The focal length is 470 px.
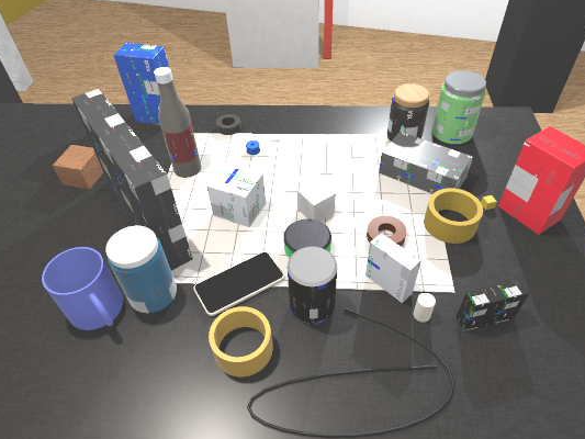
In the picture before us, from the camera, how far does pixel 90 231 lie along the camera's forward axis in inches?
35.40

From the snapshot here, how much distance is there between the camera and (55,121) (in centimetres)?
115.8

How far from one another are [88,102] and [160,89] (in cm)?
12.9

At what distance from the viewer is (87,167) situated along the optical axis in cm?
96.0

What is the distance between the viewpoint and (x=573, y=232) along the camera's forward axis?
85.9 cm

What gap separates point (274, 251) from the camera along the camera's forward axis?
84.7cm

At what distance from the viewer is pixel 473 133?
3.502 ft

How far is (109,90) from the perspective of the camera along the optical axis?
8.726ft

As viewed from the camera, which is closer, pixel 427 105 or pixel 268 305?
pixel 268 305

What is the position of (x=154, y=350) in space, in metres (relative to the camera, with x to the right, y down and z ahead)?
(-0.216, 0.204, 0.721)

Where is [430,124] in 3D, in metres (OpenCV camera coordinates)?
(0.322, -0.221, 1.095)

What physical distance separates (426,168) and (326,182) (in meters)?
0.199

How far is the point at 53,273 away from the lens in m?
0.727

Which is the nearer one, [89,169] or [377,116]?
[89,169]

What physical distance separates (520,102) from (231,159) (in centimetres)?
186.8

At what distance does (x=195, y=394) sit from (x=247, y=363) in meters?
0.091

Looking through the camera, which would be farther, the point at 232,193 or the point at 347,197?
the point at 347,197
